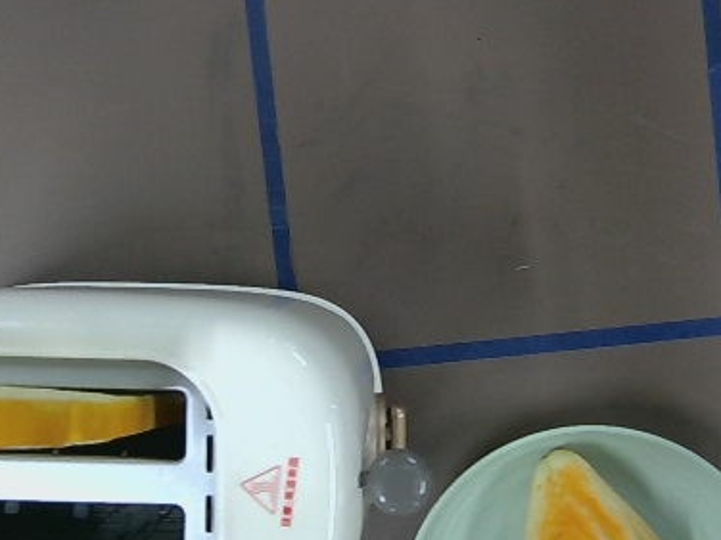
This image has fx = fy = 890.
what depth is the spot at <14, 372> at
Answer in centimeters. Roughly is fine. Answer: 33 cm
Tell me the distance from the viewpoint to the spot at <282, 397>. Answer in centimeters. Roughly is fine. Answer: 32 cm
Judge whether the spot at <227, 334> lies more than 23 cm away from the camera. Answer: yes
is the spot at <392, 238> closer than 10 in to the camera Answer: no
